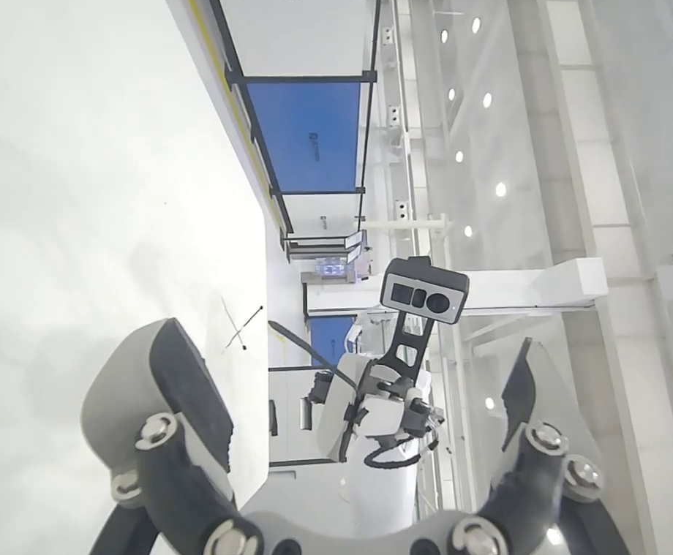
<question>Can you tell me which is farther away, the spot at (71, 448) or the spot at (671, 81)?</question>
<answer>The spot at (671, 81), by depth.</answer>
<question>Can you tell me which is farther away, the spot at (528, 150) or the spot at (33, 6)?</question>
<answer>The spot at (528, 150), by depth.</answer>
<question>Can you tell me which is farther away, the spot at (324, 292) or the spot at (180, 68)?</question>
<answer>The spot at (324, 292), by depth.</answer>
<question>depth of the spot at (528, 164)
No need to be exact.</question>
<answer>Close to 3.5 m.</answer>
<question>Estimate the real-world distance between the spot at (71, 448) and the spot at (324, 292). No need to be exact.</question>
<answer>~3.7 m</answer>
